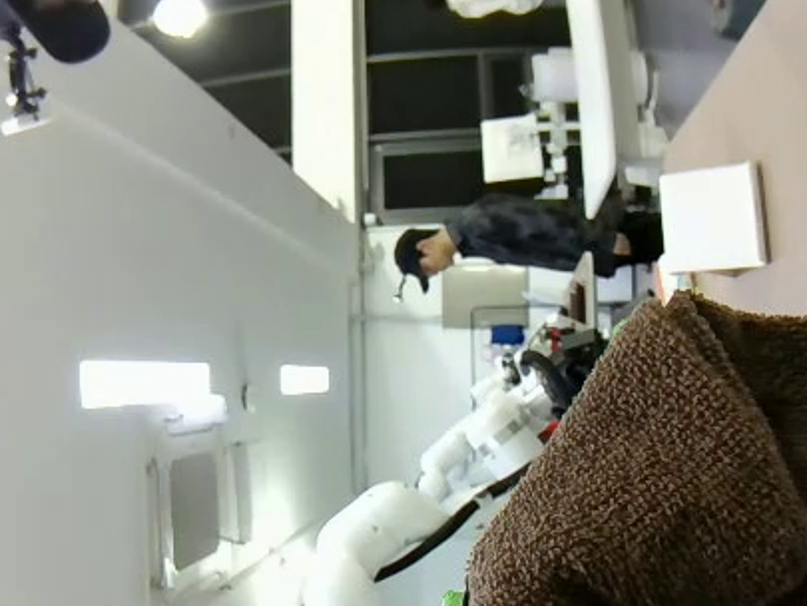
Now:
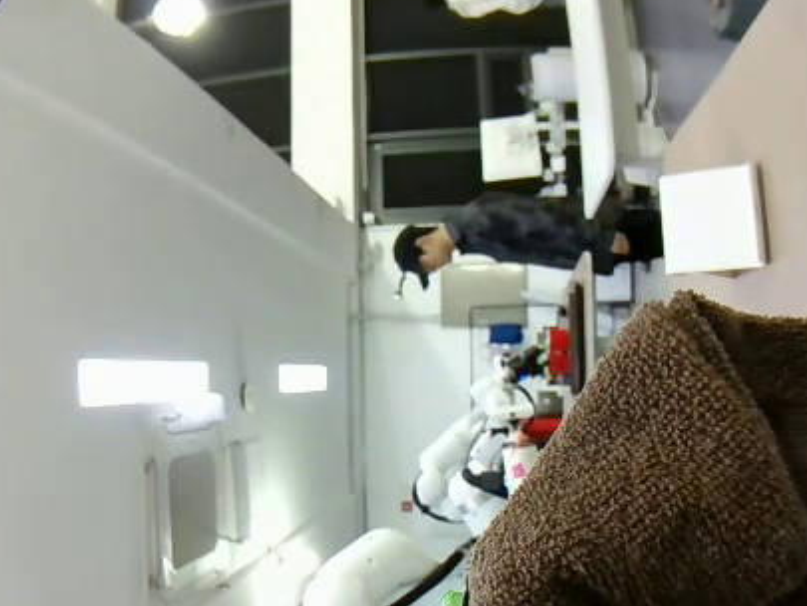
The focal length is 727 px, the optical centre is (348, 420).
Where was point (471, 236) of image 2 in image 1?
[472, 238]
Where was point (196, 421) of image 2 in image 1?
[197, 422]
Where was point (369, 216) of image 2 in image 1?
[370, 217]
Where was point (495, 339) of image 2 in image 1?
[496, 340]
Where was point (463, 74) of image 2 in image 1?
[464, 75]
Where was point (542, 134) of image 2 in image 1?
[543, 135]
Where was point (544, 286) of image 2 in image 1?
[546, 286]
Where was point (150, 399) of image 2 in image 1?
[151, 400]
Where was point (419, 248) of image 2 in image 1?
[420, 251]
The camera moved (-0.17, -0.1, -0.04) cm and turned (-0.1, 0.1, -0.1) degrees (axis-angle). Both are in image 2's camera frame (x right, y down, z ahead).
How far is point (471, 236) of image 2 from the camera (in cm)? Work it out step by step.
Same point in image 1: (472, 238)
Lens distortion: small
Without the rotation = (472, 238) rotated by (0.1, -0.1, 0.1) degrees = (471, 237)
Parallax in y = 237 - 236 = 1 px, too small to triangulate
Depth ≈ 267.7 cm
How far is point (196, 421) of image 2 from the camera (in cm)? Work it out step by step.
Same point in image 1: (197, 422)
Lens distortion: small
Without the rotation = (197, 422) rotated by (0.1, -0.1, 0.1) degrees = (196, 420)
Parallax in y = 420 - 421 = -1 px, too small to triangulate
Depth ≈ 346.0 cm
